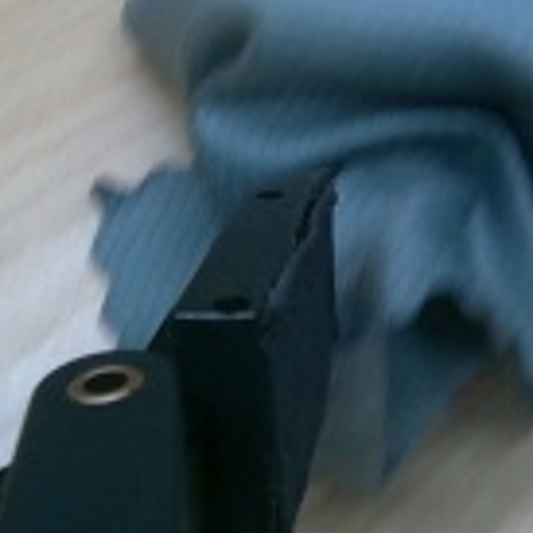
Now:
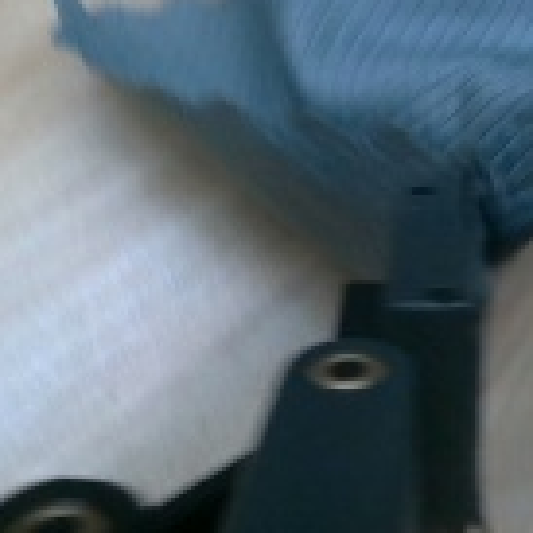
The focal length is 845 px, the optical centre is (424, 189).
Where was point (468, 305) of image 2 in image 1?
on the gripper
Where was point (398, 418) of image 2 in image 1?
on the gripper
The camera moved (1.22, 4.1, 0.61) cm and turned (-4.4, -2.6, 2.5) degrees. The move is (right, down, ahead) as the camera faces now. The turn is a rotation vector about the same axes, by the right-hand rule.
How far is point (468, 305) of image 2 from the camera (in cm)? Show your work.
Same point in image 1: it moves with the camera, so can't triangulate
Estimated depth ≈ 7.8 cm
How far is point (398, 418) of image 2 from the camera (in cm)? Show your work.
Same point in image 1: it moves with the camera, so can't triangulate
Estimated depth ≈ 6.5 cm
